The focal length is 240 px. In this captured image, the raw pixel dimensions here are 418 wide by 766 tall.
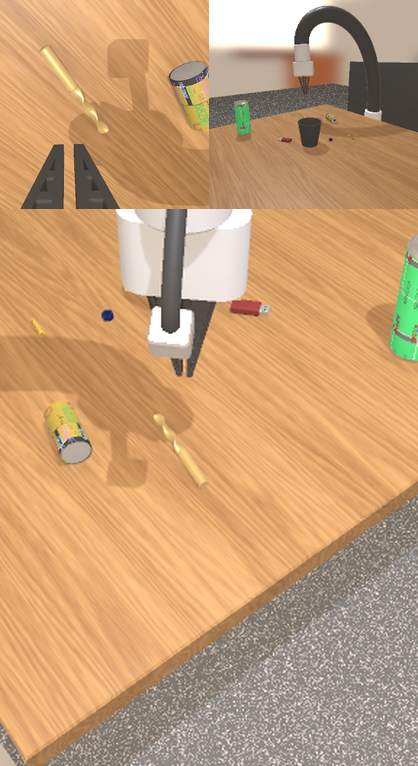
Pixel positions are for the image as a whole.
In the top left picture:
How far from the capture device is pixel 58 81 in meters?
0.23

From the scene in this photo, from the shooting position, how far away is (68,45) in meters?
0.21

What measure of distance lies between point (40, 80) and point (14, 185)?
0.13 m

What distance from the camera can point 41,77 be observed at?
0.22 metres

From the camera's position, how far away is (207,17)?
0.758ft

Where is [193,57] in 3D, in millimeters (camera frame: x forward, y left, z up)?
(245, -85, 45)

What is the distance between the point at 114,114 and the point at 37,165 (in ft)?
0.34

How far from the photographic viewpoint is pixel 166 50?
23.6 cm

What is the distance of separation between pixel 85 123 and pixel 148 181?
115 mm

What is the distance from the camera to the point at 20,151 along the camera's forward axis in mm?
248

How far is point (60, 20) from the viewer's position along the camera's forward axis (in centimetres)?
20.4

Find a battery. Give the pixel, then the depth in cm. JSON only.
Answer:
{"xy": [197, 96], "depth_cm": 22.5}

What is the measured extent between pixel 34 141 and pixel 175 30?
6.90 inches

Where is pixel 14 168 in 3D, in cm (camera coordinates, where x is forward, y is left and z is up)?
(25.5, 10.0, -7.1)

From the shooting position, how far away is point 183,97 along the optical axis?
0.757 ft
